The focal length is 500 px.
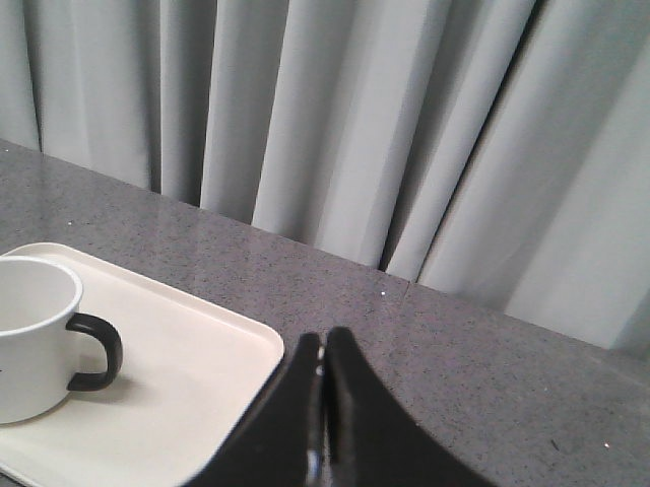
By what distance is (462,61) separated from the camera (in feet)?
1.783

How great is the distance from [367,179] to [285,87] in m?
0.145

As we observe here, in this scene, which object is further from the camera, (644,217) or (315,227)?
(315,227)

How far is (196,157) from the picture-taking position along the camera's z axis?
71.7cm

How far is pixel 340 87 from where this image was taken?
1.986ft

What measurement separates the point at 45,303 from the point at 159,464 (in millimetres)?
158

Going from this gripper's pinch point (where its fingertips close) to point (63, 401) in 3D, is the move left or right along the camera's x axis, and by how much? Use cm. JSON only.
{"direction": "left", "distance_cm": 19.7}

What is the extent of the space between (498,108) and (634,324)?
0.298m

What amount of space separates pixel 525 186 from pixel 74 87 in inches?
23.92

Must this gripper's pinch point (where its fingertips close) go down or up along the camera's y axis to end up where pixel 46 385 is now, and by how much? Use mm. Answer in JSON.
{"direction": "down", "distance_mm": 74}

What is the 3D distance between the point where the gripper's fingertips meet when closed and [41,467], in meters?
0.309

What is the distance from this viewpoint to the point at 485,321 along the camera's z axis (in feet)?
1.945

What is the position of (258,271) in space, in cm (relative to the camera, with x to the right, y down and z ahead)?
(-7.5, 4.7, 58.9)

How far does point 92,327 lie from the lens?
35.2cm

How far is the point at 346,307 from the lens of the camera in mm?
561

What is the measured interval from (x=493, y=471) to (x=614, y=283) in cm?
29.5

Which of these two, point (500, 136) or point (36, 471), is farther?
point (500, 136)

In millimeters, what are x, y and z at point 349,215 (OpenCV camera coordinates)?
(36, -21, 641)

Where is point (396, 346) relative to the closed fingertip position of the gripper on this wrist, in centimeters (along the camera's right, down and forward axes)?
(7.4, 8.7, 40.3)

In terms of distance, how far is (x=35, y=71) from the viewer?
0.723m

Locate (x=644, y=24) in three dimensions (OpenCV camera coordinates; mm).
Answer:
(320, -205, 498)

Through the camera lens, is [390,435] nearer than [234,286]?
Yes

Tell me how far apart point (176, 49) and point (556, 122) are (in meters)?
0.454

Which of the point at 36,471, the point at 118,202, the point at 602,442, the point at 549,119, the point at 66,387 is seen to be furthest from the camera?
the point at 118,202

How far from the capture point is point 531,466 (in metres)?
0.415

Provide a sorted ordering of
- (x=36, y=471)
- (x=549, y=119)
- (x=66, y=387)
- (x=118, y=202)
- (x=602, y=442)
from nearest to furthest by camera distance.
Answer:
(x=36, y=471)
(x=66, y=387)
(x=602, y=442)
(x=549, y=119)
(x=118, y=202)

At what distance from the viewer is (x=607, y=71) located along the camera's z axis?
1.704 feet
